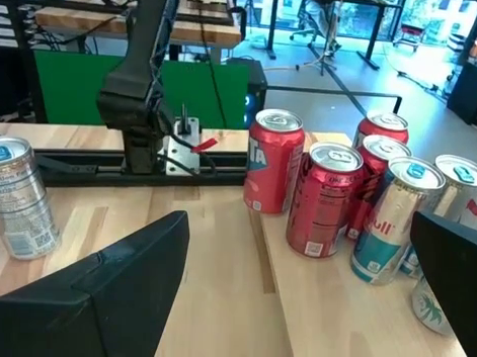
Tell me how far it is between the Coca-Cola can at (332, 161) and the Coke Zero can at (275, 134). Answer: about 7.5 cm
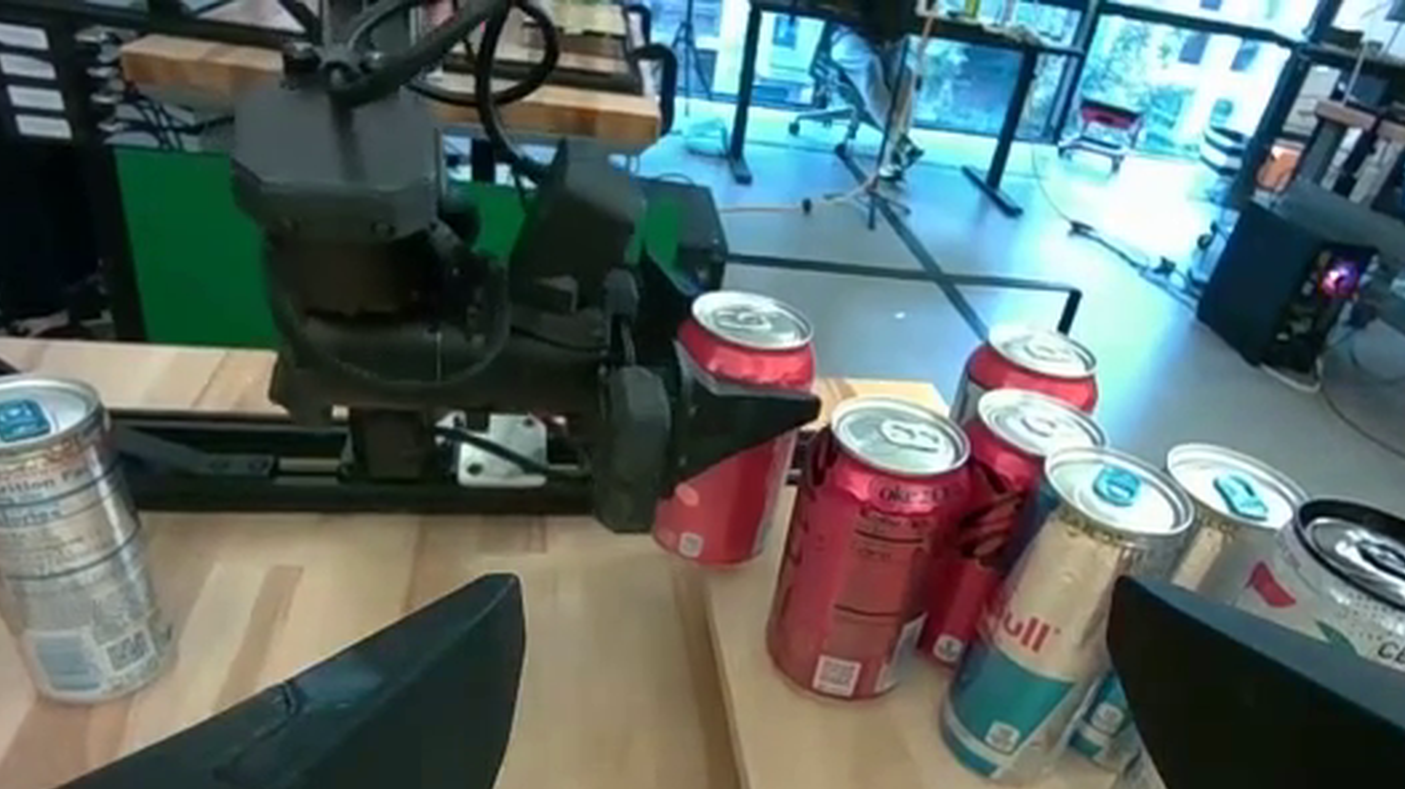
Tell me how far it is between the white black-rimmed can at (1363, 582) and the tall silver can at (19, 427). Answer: about 44.1 cm
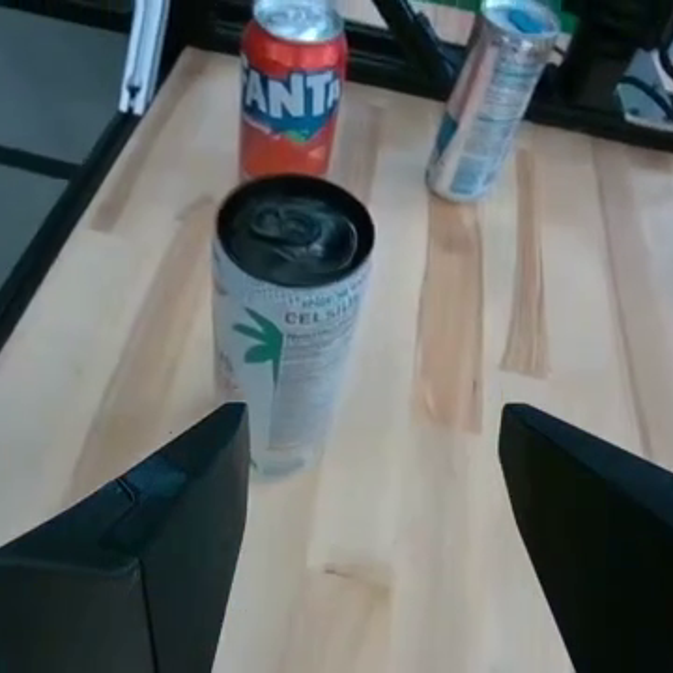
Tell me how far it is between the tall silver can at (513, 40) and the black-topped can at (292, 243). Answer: about 25.0 cm
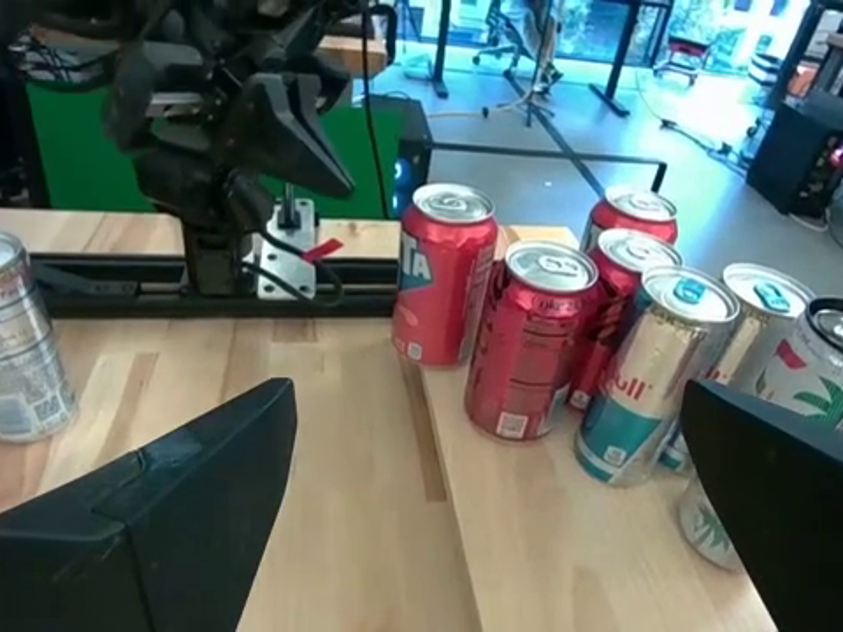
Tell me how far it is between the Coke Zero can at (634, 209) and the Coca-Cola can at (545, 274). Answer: about 12.8 cm
